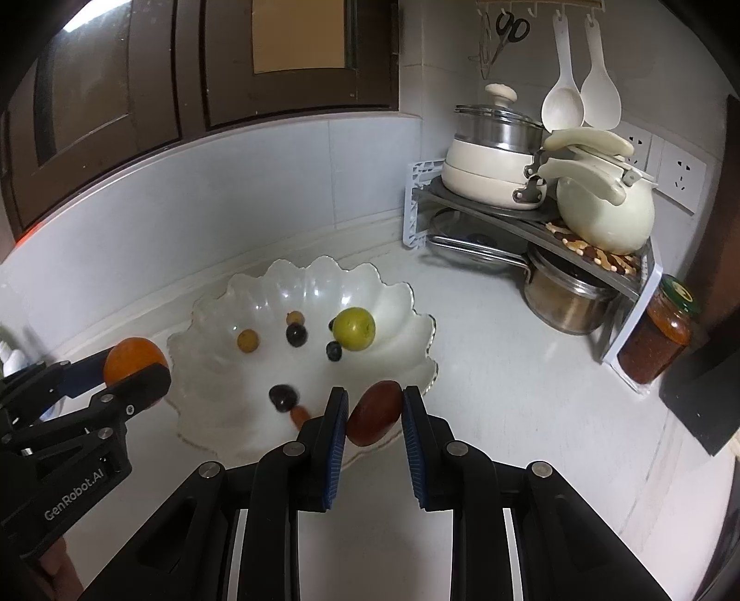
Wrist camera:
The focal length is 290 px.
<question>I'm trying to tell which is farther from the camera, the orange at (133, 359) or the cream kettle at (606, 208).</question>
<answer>the cream kettle</answer>
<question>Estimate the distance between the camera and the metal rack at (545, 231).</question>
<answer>32.1 cm</answer>
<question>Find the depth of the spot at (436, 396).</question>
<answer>29.0 cm</answer>
